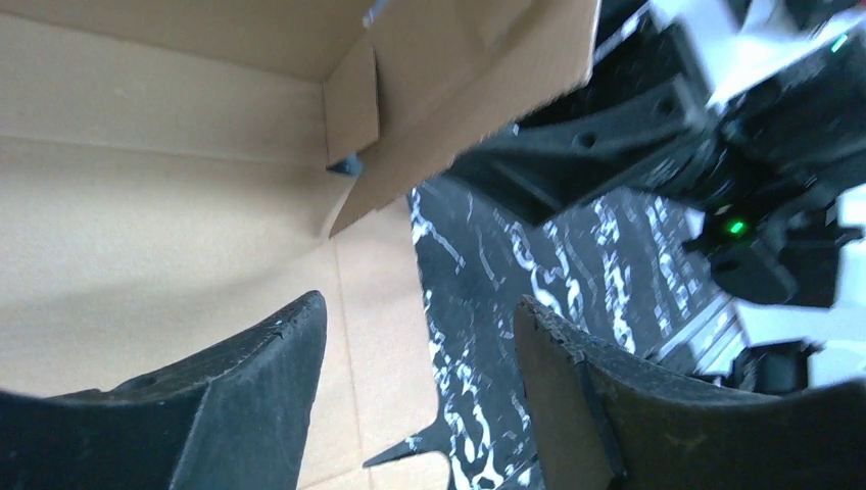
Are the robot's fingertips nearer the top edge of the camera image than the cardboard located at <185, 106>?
no
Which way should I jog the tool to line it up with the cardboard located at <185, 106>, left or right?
left
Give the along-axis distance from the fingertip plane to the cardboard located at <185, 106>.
13.0 cm
